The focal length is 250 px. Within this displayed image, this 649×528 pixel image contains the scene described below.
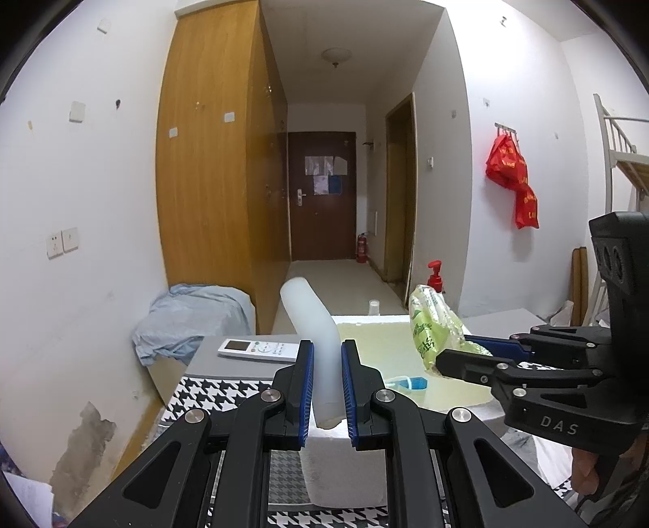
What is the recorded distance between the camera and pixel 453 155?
1.367 metres

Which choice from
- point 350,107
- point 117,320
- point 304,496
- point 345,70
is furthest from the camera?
point 350,107

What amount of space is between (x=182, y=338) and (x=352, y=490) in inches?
40.13

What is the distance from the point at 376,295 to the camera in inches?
103.10

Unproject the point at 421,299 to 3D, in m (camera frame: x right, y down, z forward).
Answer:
(0.078, 0.028, 0.190)

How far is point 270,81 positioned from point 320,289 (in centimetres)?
225.0

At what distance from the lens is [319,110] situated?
11.149 ft

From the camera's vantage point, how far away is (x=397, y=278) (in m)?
2.941

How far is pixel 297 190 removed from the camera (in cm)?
371.5

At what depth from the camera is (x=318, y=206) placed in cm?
380.3

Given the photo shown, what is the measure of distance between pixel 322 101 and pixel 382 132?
4.278 ft

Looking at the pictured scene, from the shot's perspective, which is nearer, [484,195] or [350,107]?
[484,195]

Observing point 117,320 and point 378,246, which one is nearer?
point 117,320

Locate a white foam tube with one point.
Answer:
[313, 325]

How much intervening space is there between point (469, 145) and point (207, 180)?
1.513m

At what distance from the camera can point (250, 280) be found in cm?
140.6

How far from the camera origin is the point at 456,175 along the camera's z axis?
53.98 inches

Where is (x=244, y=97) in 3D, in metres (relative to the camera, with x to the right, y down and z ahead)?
(-0.440, -0.935, 1.114)
